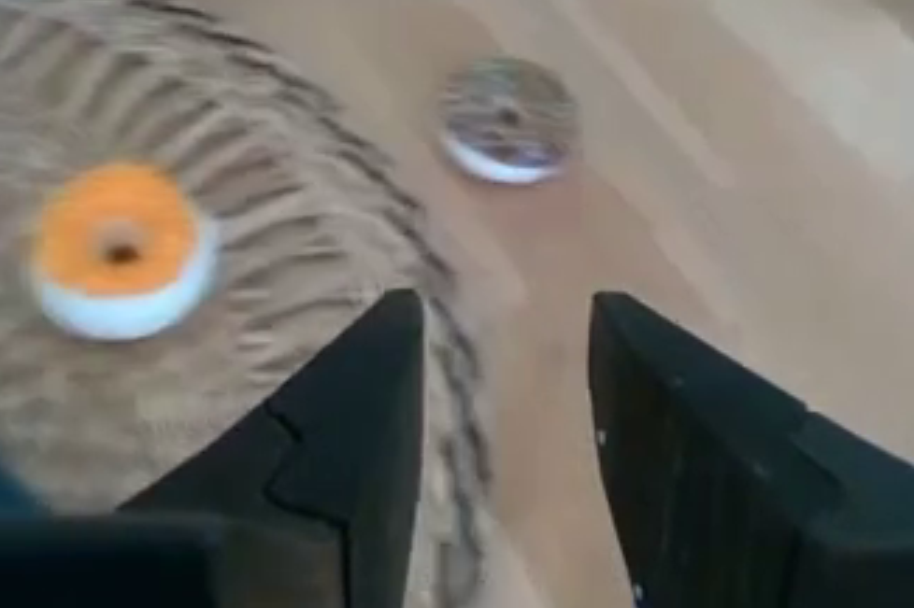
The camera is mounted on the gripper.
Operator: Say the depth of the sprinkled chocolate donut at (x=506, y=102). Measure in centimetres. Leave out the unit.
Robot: 31
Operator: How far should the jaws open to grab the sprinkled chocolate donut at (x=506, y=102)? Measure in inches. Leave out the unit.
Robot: 2
